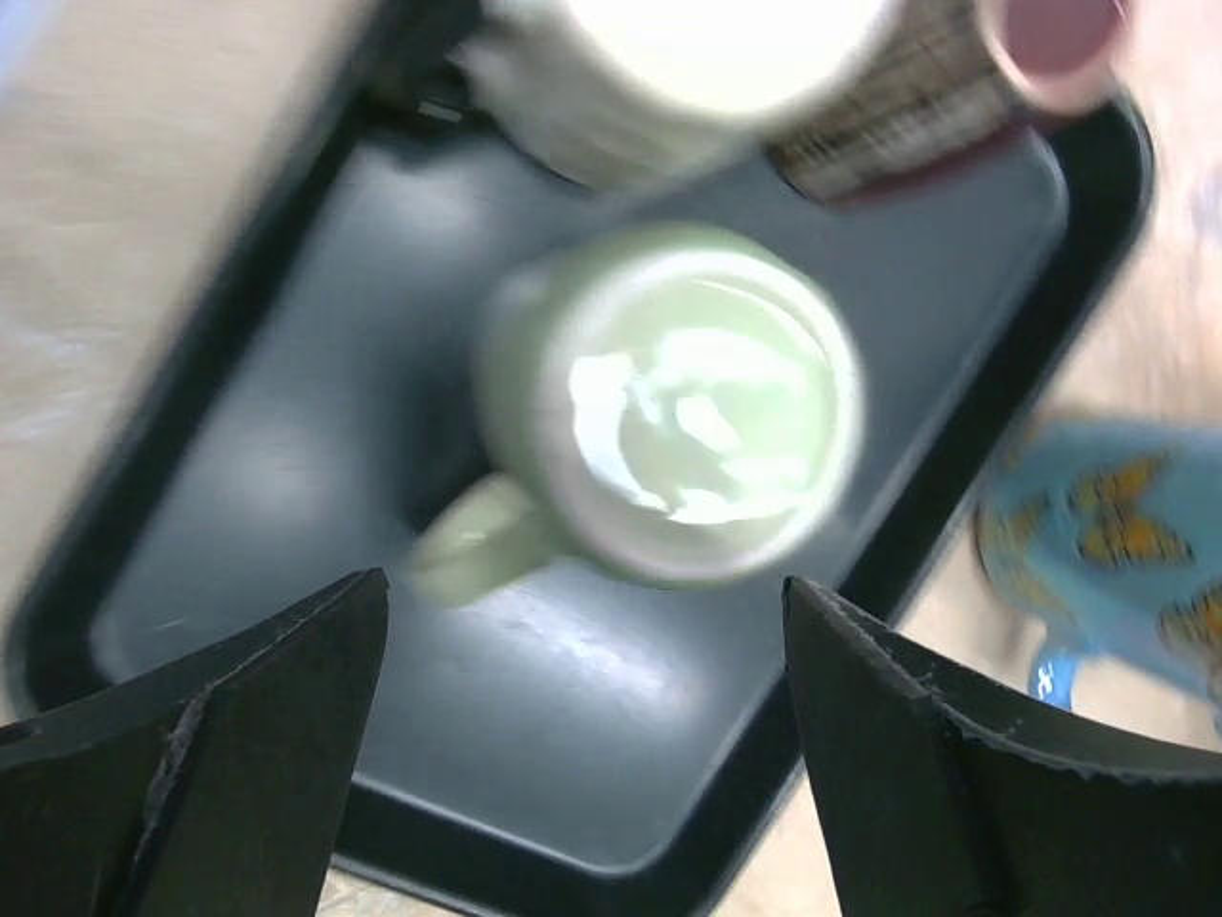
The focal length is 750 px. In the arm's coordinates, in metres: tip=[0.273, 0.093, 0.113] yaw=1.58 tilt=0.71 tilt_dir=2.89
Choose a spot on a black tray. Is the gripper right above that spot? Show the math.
Black tray: pixel (583, 740)
Where the gripper would land: (527, 490)
Error right in the picture ~ 0.019 m
Error up in the picture ~ -0.092 m
Picture right, in the arm's axes = (cos(yaw), sin(yaw)) = (cos(1.58), sin(1.58)) = (-0.009, 1.000)
Picture up, in the arm's axes = (-sin(yaw), cos(yaw)) = (-1.000, -0.009)
Move = error right * picture right + error up * picture up = 0.019 * (-0.009, 1.000) + (-0.092) * (-1.000, -0.009) = (0.092, 0.020) m
New position = tip + move = (0.273, 0.093) + (0.092, 0.020) = (0.365, 0.113) m
Distance to move = sqrt(0.092**2 + 0.020**2) = 0.094 m
Lined up (within 0.02 m)? 0.094 >= 0.02, so no
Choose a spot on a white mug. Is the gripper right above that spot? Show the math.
White mug: pixel (625, 94)
Where the gripper would land: (527, 490)
Error right in the picture ~ 0.013 m
Error up in the picture ~ 0.099 m
Picture right, in the arm's axes = (cos(yaw), sin(yaw)) = (cos(1.58), sin(1.58)) = (-0.009, 1.000)
Picture up, in the arm's axes = (-sin(yaw), cos(yaw)) = (-1.000, -0.009)
Move = error right * picture right + error up * picture up = 0.013 * (-0.009, 1.000) + 0.099 * (-1.000, -0.009) = (-0.099, 0.012) m
New position = tip + move = (0.273, 0.093) + (-0.099, 0.012) = (0.174, 0.105) m
Distance to move = sqrt((-0.099)**2 + 0.012**2) = 0.100 m
Lined up (within 0.02 m)? 0.100 >= 0.02, so no
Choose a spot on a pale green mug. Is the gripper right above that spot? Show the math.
Pale green mug: pixel (669, 381)
Where the gripper would land: (527, 490)
Error right in the picture ~ 0.019 m
Error up in the picture ~ 0.040 m
Picture right, in the arm's axes = (cos(yaw), sin(yaw)) = (cos(1.58), sin(1.58)) = (-0.009, 1.000)
Picture up, in the arm's axes = (-sin(yaw), cos(yaw)) = (-1.000, -0.009)
Move = error right * picture right + error up * picture up = 0.019 * (-0.009, 1.000) + 0.040 * (-1.000, -0.009) = (-0.040, 0.019) m
New position = tip + move = (0.273, 0.093) + (-0.040, 0.019) = (0.233, 0.112) m
Distance to move = sqrt((-0.040)**2 + 0.019**2) = 0.044 m
Lined up (within 0.02 m)? 0.044 >= 0.02, so no
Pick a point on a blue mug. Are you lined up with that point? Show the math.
Blue mug: pixel (1100, 514)
Where the gripper would land: (527, 490)
Error right in the picture ~ 0.175 m
Error up in the picture ~ -0.005 m
Picture right, in the arm's axes = (cos(yaw), sin(yaw)) = (cos(1.58), sin(1.58)) = (-0.009, 1.000)
Picture up, in the arm's axes = (-sin(yaw), cos(yaw)) = (-1.000, -0.009)
Move = error right * picture right + error up * picture up = 0.175 * (-0.009, 1.000) + (-0.005) * (-1.000, -0.009) = (0.003, 0.175) m
New position = tip + move = (0.273, 0.093) + (0.003, 0.175) = (0.276, 0.268) m
Distance to move = sqrt(0.003**2 + 0.175**2) = 0.175 m
Lined up (within 0.02 m)? 0.175 >= 0.02, so no
